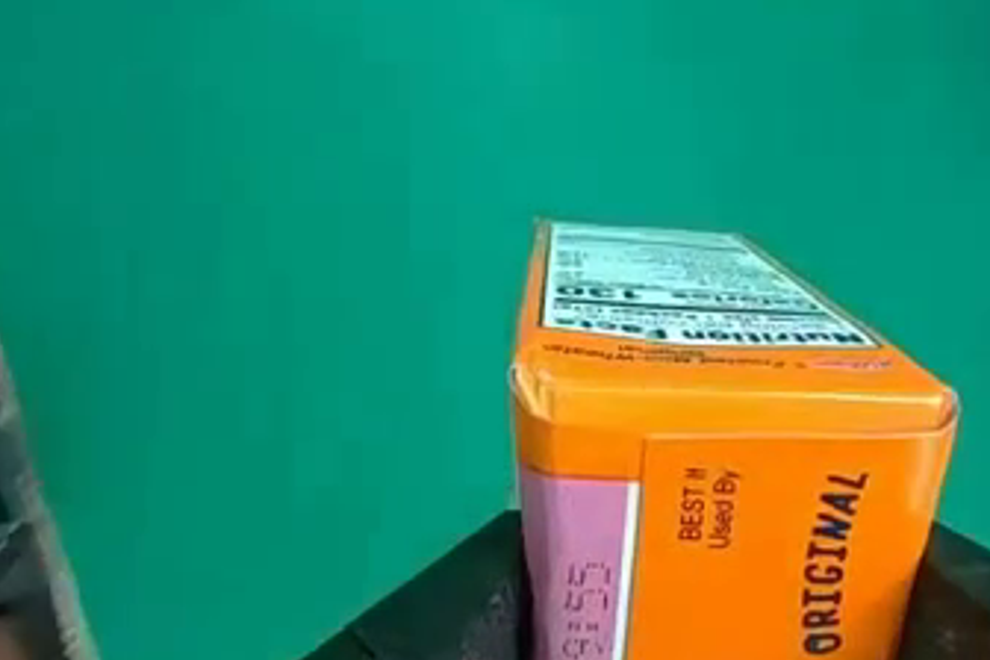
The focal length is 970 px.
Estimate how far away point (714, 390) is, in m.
0.086
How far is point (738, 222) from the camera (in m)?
0.299
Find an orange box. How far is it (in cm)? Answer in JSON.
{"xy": [735, 431], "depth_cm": 8.5}
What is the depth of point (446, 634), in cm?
7.4
